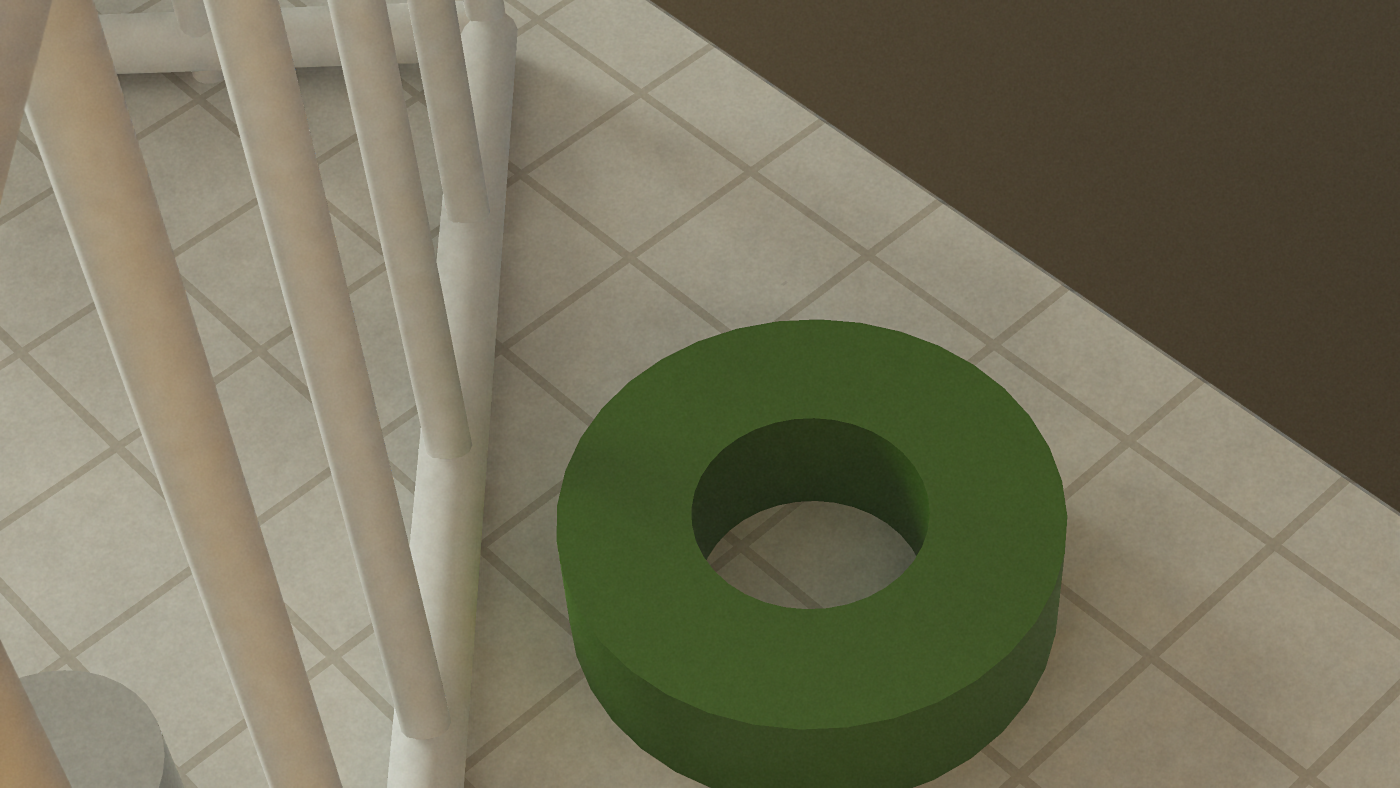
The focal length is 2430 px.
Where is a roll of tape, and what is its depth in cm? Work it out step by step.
Position in the image: (822, 670)
Edge pixels: (559, 553), (1064, 553)
Apparent size = 1064 - 559 = 505 px
Physical size ≈ 6.7 cm
Distance from the camera = focal length · physical size / apparent size = 2430 · 6.7 / 505 = 32.2 cm
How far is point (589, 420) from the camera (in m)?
0.362
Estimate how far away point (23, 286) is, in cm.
38.6
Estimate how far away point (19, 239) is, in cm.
39.2
